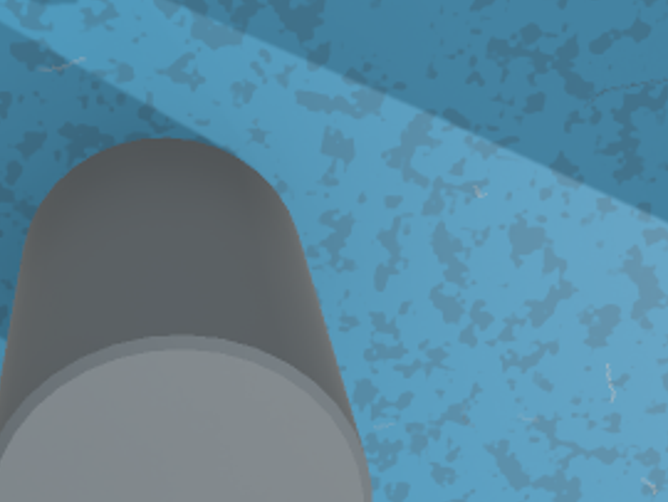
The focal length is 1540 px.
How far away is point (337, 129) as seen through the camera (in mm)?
223

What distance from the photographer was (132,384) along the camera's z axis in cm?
15.3

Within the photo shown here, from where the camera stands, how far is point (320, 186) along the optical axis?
225mm

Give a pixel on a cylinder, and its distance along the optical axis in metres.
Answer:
[171,421], 0.155 metres

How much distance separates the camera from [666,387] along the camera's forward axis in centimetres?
24.4

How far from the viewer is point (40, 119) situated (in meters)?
0.217
